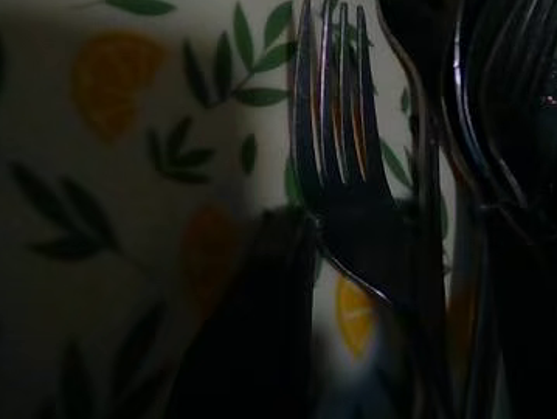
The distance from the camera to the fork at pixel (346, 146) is 126 millimetres.
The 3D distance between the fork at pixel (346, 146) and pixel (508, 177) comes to 38 millimetres.
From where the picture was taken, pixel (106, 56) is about 114 millimetres away.
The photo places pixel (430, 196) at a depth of 132 millimetres.
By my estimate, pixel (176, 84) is 121 millimetres from the camera.
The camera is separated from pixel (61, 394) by 100 millimetres.
